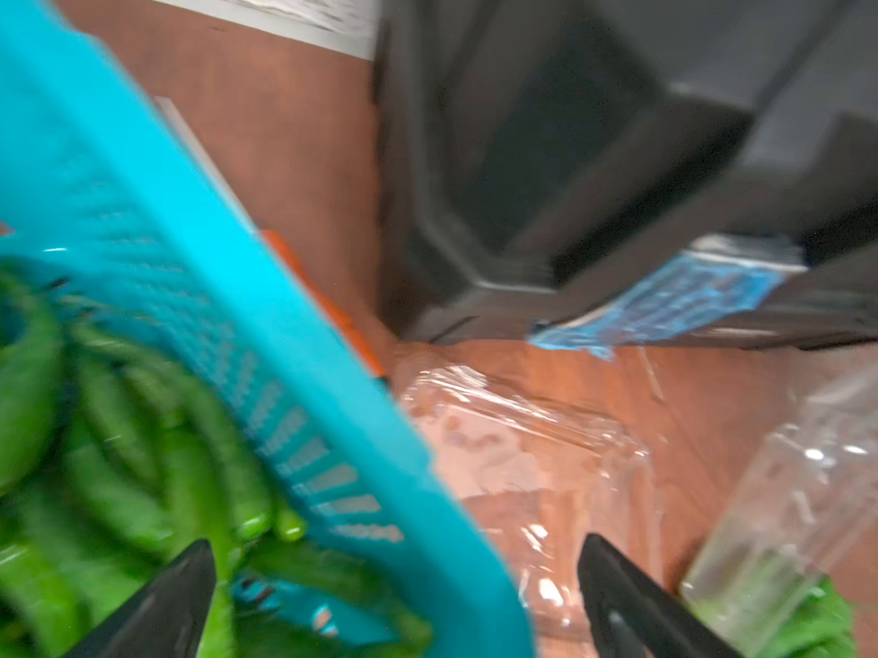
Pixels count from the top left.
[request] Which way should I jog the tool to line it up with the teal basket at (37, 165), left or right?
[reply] Left.
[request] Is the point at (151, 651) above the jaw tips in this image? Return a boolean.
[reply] False.
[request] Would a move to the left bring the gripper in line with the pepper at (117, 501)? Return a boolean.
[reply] True
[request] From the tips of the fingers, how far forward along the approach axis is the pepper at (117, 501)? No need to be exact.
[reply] 3 centimeters.
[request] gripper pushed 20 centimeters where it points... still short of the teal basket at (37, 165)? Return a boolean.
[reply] False
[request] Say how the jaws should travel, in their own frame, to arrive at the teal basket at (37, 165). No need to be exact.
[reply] Left by 12 centimeters, up by 8 centimeters, forward by 7 centimeters.
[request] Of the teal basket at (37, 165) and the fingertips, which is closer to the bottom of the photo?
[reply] The fingertips.
